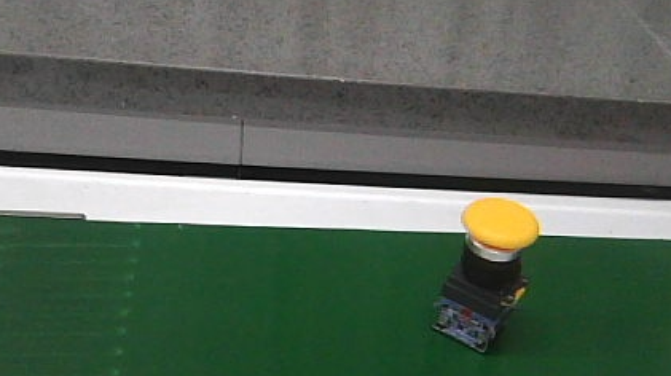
<question>Swinging the camera to the right, is the yellow-capped btn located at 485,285 lost from view earlier or later than the middle of the current shot?</question>
<answer>later</answer>
<question>To centre the yellow button located at 502,225 by extending the frame, which side should I extend, left or right?</question>
<answer>right</answer>
<question>If you swept your gaze across the photo from one side edge to the other, which edge, left or right, should you start from to reach the yellow-capped btn as late as possible?</question>
<answer>left</answer>
